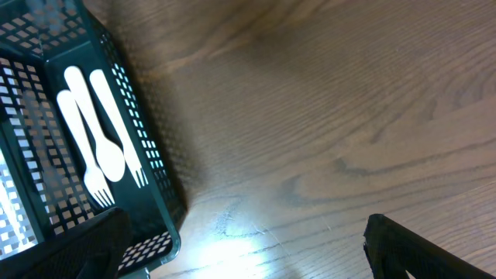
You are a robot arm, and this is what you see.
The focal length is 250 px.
What horizontal-and-vertical displacement aligns the gripper with the black basket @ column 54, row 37?

left: 23.1 cm, then up: 5.7 cm

The black basket: still ahead of the fingertips after they advance 10 cm in the direction they face? (Y/N)

Y

